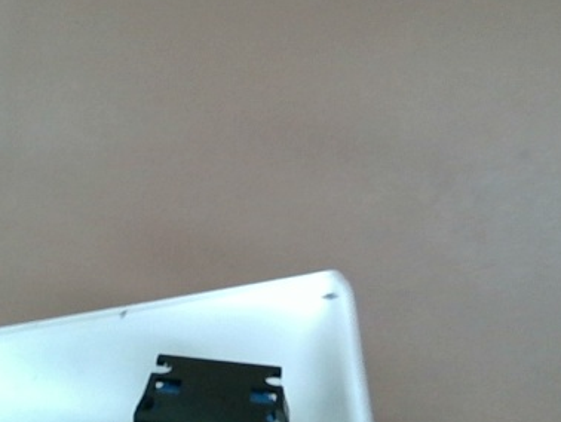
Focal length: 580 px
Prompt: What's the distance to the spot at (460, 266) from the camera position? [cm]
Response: ~43.4 centimetres

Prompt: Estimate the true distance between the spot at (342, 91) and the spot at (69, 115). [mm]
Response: ~235 millimetres

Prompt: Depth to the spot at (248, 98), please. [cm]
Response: ~47.2 centimetres

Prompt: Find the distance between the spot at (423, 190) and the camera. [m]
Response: ~0.444 metres

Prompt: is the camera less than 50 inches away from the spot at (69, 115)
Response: Yes

